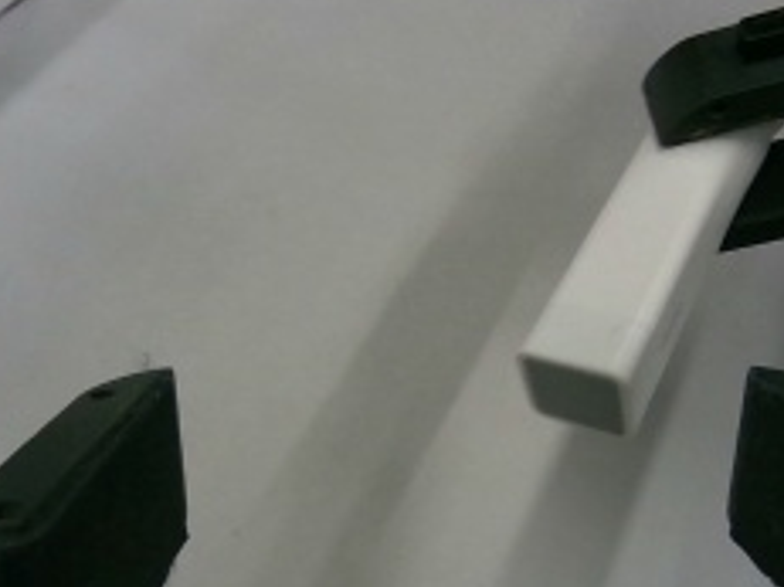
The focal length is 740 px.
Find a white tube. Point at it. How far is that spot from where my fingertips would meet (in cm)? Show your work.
Where the fingertips would meet: at (462, 405), depth ~ 11.4 cm
White tube: at (599, 347), depth ~ 12.3 cm
Ahead = object depth - fingertip depth = 12.3 - 11.4 = 0.9 cm
Right of the fingertips ~ 2.3 cm
Down from the fingertips ~ -0.9 cm
Distance = sqrt(ahead**2 + right**2 + down**2) = sqrt(0.9**2 + 2.3**2 + (-0.9)**2) = 2.6 cm
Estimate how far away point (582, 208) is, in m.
0.231
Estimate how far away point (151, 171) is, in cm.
21.5
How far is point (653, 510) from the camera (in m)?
0.187
